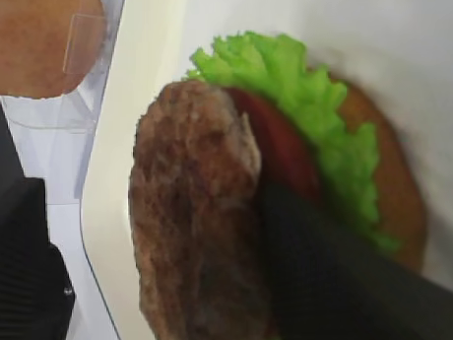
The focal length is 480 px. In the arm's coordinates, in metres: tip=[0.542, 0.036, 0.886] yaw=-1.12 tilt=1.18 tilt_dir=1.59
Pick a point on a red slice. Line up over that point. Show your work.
Red slice: pixel (281, 155)
Where the gripper would land: (200, 200)
Gap right in the picture ~ 0.011 m
Gap up in the picture ~ 0.014 m
Picture right, in the arm's axes = (cos(yaw), sin(yaw)) = (cos(-1.12), sin(-1.12)) = (0.436, -0.900)
Picture up, in the arm's axes = (-sin(yaw), cos(yaw)) = (0.900, 0.436)
Move = gap right * picture right + gap up * picture up = 0.011 * (0.436, -0.900) + 0.014 * (0.900, 0.436) = (0.017, -0.004) m
Goal = tip + move = (0.542, 0.036) + (0.017, -0.004) = (0.559, 0.032) m
Distance to move = sqrt(0.017**2 + (-0.004)**2) = 0.017 m
Lined up to begin with (within 0.02 m)? 0.017 < 0.02, so yes
